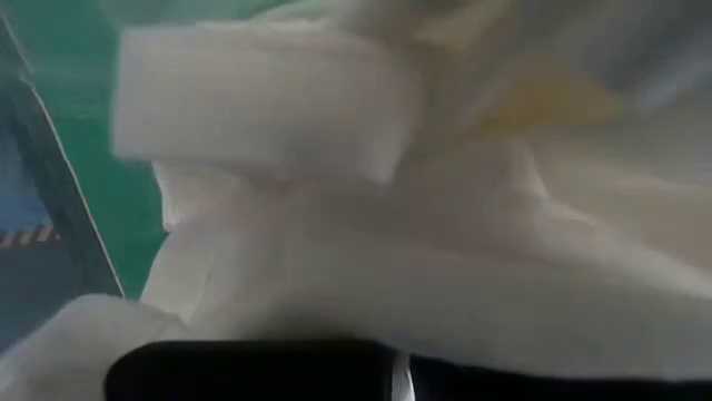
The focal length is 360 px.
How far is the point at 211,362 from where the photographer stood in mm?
34

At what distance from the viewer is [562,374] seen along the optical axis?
0.035m

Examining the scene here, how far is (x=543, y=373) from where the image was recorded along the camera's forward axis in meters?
0.036

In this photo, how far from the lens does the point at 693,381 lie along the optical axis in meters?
0.035

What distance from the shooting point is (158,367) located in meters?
0.034
